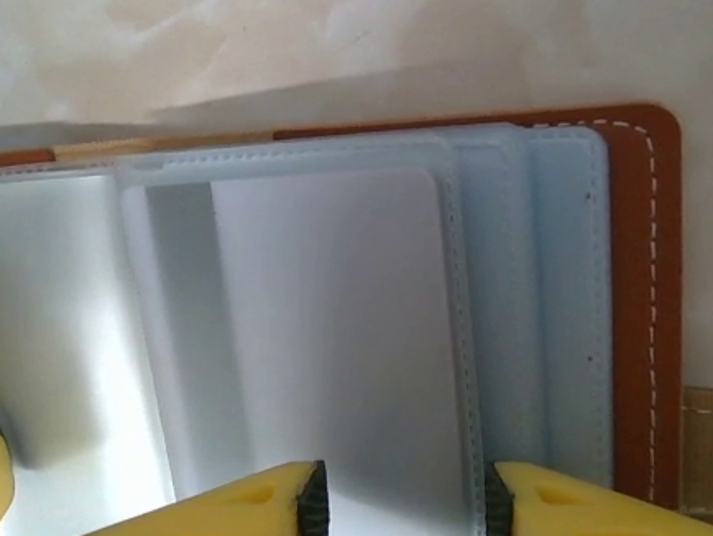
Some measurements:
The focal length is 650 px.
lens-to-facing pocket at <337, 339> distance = 10.0 centimetres
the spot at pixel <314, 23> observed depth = 9.8 centimetres
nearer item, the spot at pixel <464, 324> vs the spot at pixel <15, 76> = The spot at pixel <464, 324>
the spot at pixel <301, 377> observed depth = 10.4 centimetres
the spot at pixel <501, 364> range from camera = 9.2 centimetres
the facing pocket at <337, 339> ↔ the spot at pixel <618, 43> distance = 5.8 centimetres
